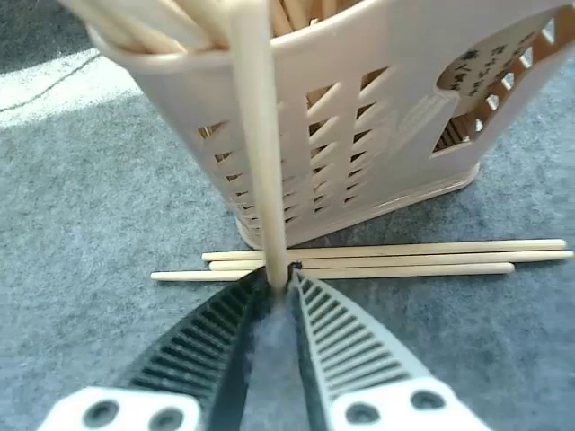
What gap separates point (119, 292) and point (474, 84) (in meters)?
0.206

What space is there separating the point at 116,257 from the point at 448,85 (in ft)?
0.652

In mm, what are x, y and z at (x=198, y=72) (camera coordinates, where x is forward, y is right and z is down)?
(88, -19, -31)

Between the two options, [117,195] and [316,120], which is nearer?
[316,120]

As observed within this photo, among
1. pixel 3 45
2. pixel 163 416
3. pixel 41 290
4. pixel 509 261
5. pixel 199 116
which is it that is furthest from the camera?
pixel 3 45

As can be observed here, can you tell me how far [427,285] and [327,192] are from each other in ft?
0.267

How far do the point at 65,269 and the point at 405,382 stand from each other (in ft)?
0.735

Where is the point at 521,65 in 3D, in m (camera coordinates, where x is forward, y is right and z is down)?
(0.137, 0.079, -0.051)

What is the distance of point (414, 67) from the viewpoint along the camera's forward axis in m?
0.111

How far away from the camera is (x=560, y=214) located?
222 millimetres

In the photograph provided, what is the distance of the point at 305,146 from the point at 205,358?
7.5 centimetres

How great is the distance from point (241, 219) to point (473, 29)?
0.124m

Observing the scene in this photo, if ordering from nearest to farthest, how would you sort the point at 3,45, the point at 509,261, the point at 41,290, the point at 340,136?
the point at 340,136, the point at 509,261, the point at 41,290, the point at 3,45

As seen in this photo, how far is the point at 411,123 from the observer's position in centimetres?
14.4

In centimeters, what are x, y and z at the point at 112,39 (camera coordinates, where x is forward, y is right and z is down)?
(8.2, -3.5, -3.6)

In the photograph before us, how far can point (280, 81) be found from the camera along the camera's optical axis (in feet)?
0.323

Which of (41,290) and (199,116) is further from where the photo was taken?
(41,290)

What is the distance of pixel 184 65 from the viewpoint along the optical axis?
0.086 m

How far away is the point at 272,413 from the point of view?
0.666 ft

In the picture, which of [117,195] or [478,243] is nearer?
[478,243]

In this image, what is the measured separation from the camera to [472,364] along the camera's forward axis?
20.1 centimetres

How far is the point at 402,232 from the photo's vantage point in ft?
0.747

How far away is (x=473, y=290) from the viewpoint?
0.699 feet
